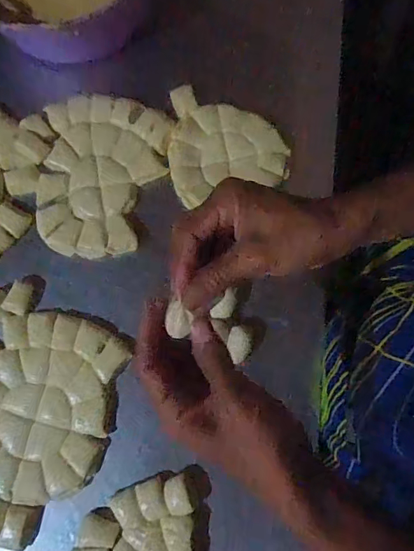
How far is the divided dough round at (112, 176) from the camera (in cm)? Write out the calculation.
Edges: (99, 94), (99, 258)
Physical size ~ 20.7 cm
Apparent size = 258 - 94 = 164 px
Focal length ~ 440 px
Distance from the camera = focal length * physical size / apparent size = 440 * 20.7 / 164 = 55.5 cm
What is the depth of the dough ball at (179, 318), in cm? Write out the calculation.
Edges: (175, 298), (175, 339)
Physical size ~ 2.9 cm
Apparent size = 339 - 298 = 41 px
Distance from the camera = focal length * physical size / apparent size = 440 * 2.9 / 41 = 31.1 cm
